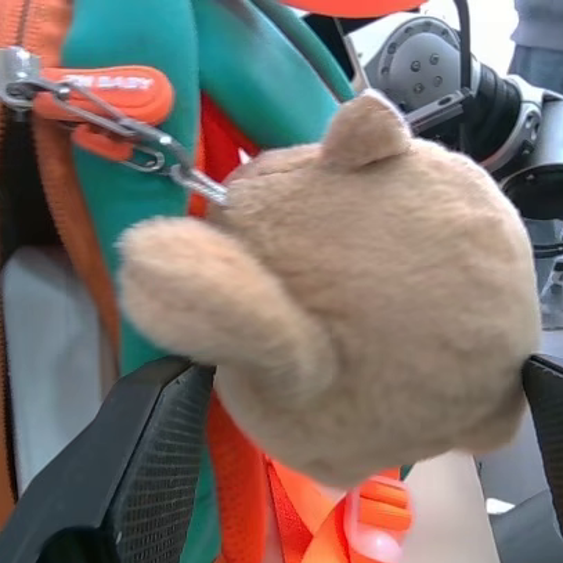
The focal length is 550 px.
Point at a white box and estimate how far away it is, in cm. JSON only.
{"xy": [56, 367], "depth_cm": 11.1}
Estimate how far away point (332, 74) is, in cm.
15.6
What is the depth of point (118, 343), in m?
0.110
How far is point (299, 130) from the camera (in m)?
0.132
